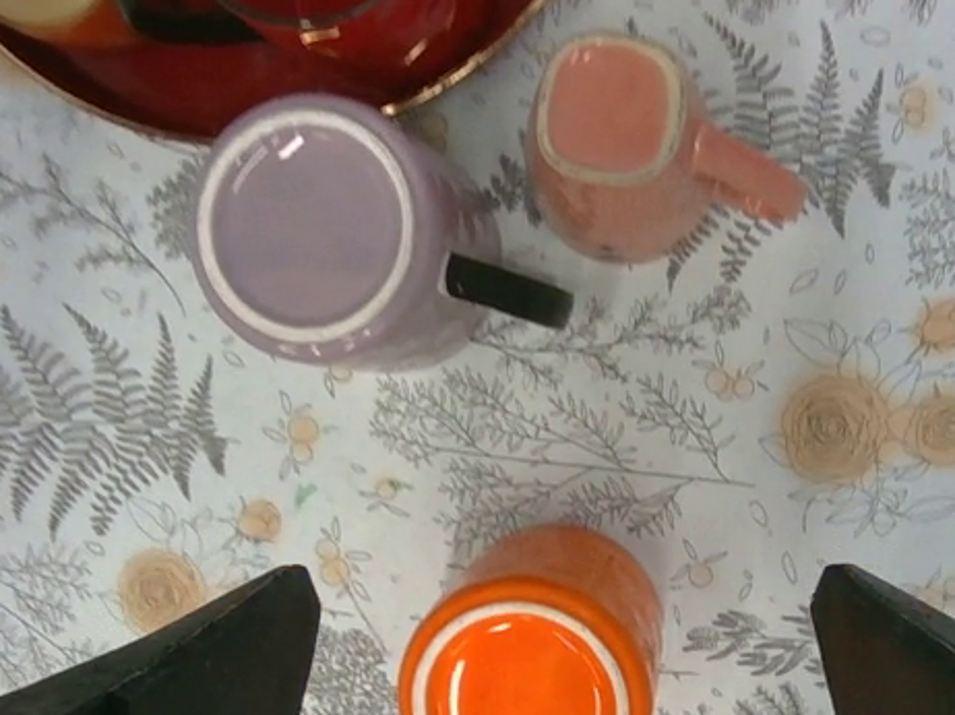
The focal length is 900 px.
<question>If I wanted my jaws lined up with the pink mug at (x=635, y=164), how far would I slide sideways? Answer in a sentence.</question>
<answer>To be in line with the pink mug at (x=635, y=164), the fingertips should slide 20 millimetres to the right.</answer>
<question>In this image, how far are the gripper's fingertips from the lilac mug at (x=350, y=277)? Answer in a sentence.</question>
<answer>The separation between the fingertips and the lilac mug at (x=350, y=277) measures 160 millimetres.</answer>
<question>In the direction the gripper is pointing, how far off is the pink mug at (x=635, y=164)? Answer in a sentence.</question>
<answer>Looking down the gripper's axis, the fingertips are behind the pink mug at (x=635, y=164) by 153 millimetres.</answer>
